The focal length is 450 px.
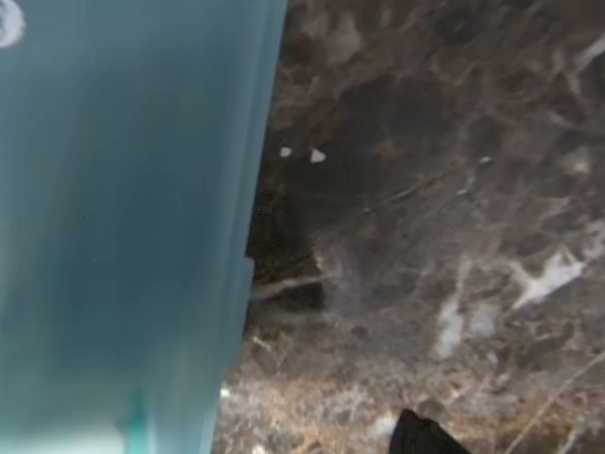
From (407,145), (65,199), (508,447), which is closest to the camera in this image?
(65,199)

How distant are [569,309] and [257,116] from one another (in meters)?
0.099

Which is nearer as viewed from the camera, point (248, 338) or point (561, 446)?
point (248, 338)

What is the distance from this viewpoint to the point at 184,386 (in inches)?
4.93

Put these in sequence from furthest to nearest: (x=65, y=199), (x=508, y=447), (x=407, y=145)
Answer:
(x=508, y=447)
(x=407, y=145)
(x=65, y=199)

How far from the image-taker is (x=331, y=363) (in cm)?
13.6

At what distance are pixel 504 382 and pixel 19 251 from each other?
5.38 inches

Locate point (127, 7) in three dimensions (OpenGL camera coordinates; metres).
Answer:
(-0.038, 0.045, -0.091)

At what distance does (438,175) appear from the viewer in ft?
0.416

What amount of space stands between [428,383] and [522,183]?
0.056 metres

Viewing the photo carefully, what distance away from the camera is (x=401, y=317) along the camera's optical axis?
0.137m

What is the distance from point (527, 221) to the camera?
13.8 cm

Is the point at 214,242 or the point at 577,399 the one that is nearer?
the point at 214,242

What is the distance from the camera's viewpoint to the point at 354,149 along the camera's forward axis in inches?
4.65

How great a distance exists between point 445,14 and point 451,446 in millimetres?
84

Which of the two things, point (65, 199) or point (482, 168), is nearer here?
point (65, 199)

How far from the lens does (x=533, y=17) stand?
120mm

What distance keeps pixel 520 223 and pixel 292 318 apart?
0.206ft

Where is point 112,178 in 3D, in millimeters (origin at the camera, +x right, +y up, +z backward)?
(-46, 11, -102)

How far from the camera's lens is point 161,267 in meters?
0.113

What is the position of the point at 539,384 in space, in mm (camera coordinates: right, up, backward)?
(62, -40, -156)

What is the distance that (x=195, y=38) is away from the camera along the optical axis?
9.8 cm

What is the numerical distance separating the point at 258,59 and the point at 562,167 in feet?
0.267
